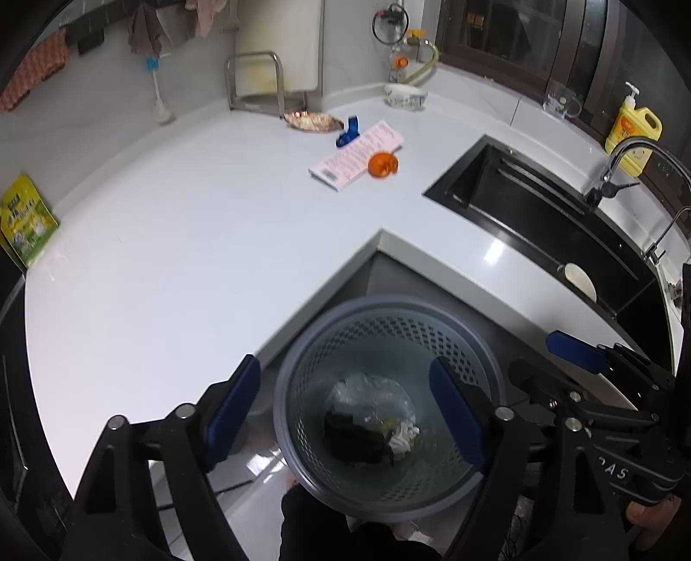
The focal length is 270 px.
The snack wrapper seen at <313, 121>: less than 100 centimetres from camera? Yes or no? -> Yes.
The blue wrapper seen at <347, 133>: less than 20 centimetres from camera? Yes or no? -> No.
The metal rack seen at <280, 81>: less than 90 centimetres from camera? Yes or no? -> Yes.
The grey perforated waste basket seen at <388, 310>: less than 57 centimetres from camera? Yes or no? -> Yes.
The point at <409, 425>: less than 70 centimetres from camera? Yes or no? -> Yes.
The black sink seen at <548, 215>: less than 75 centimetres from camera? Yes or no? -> Yes.
